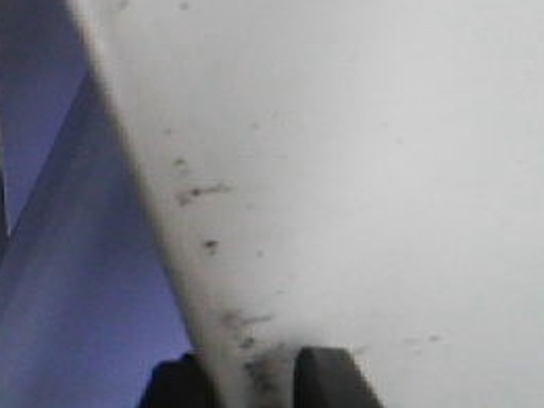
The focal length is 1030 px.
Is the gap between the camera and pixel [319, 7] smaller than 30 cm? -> yes
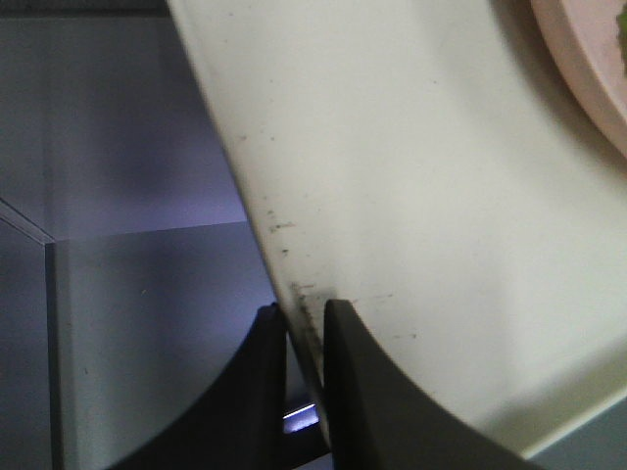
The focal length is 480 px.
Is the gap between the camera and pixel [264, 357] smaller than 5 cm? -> no
